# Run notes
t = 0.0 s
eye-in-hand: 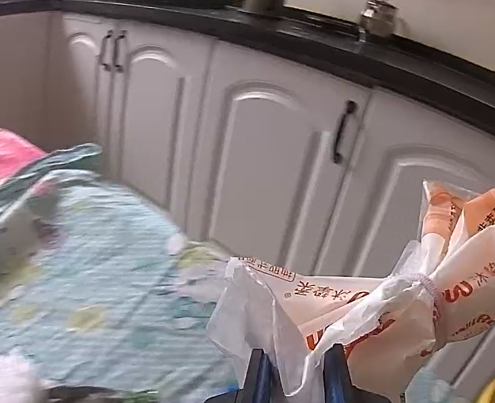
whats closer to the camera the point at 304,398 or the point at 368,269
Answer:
I'd say the point at 304,398.
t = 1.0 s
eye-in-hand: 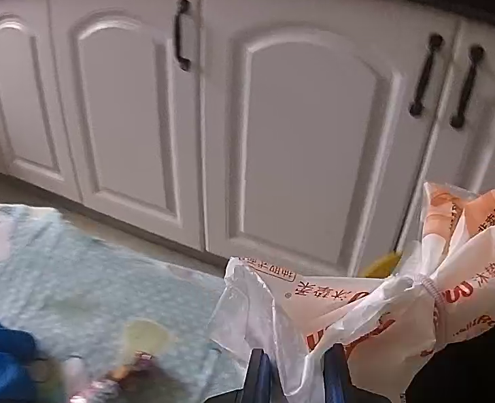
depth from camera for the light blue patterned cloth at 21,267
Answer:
I'd say 10.3in.
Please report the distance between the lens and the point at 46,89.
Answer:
35.6in, roughly.
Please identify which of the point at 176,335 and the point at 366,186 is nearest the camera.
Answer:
That's the point at 176,335.
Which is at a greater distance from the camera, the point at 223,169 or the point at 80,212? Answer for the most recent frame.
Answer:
The point at 80,212 is further away.
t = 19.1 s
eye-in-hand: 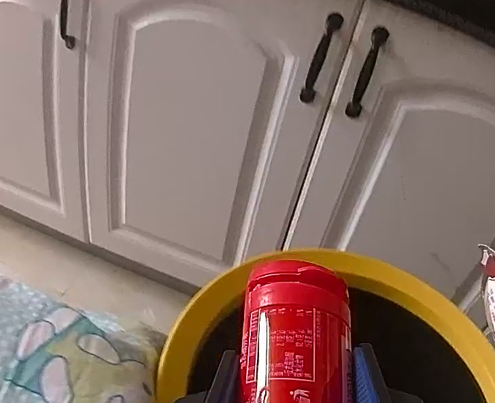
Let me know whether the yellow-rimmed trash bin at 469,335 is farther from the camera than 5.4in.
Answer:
yes
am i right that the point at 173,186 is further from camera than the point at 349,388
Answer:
yes
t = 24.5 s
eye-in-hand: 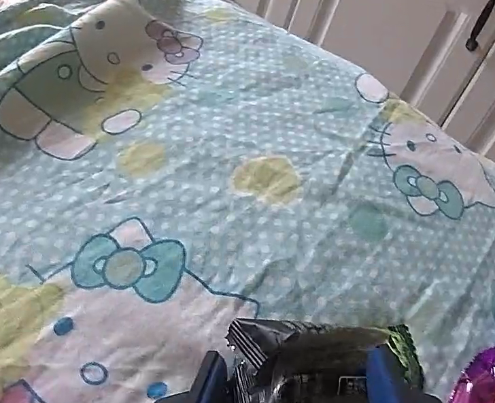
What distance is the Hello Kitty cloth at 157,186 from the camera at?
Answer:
Close to 6.5in.
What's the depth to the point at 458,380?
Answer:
Somewhere near 5.2in.
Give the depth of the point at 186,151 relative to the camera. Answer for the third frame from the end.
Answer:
The camera is 31.7in from the point at 186,151.
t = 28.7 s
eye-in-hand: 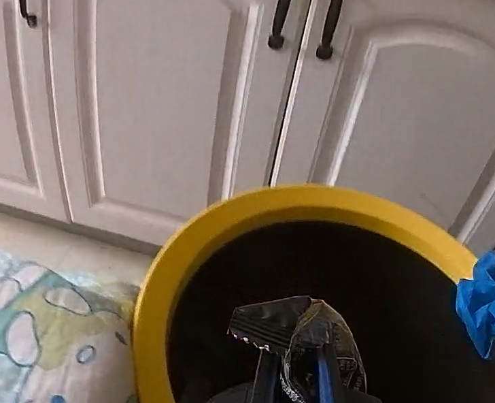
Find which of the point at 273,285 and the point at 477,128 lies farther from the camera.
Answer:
I'd go with the point at 477,128.
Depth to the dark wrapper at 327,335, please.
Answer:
Approximately 4.6in.
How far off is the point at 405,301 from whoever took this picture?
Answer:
Somewhere near 13.0in.
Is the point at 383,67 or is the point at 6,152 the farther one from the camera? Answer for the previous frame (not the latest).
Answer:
Probably the point at 383,67.
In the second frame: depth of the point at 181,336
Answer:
Close to 9.0in.
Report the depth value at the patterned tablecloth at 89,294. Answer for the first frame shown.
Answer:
Estimated at 12.9in.
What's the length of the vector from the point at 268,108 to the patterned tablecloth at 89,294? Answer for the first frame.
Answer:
My estimate is 24.8in.
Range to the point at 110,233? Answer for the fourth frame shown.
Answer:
Approximately 5.7in.
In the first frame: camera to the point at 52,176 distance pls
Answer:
Estimated at 17.7in.
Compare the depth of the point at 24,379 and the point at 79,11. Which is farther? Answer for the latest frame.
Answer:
The farther one is the point at 79,11.
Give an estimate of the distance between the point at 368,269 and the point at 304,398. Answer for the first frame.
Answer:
About 30.0in apart.
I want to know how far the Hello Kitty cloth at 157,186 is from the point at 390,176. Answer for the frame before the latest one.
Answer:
Close to 4.6in.
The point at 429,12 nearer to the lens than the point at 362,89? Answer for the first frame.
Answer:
no
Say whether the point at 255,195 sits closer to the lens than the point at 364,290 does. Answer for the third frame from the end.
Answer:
no
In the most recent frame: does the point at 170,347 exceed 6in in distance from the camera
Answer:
yes
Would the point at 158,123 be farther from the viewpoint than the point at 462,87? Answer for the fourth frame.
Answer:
no
